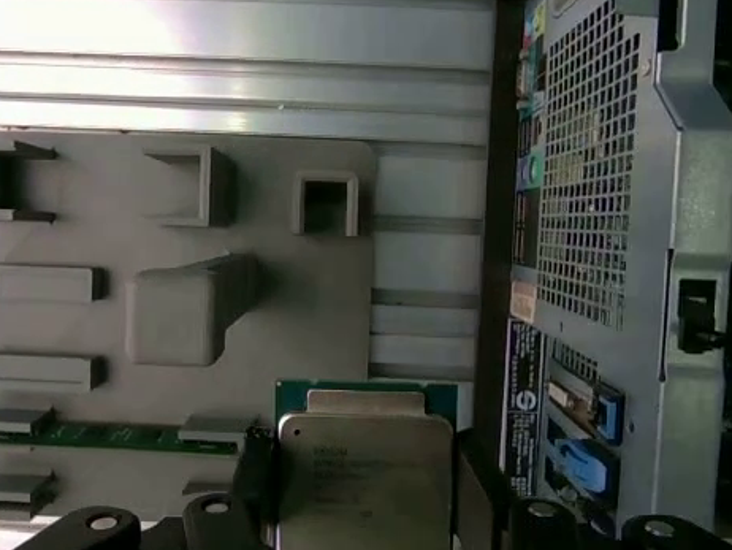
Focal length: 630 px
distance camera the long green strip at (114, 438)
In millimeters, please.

318

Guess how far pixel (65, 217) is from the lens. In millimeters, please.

323

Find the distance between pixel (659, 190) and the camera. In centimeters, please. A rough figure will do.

18

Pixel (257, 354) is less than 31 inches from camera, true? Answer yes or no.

yes

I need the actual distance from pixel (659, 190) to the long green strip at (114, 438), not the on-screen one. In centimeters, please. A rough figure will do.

27

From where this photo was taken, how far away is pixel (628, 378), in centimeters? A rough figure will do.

19

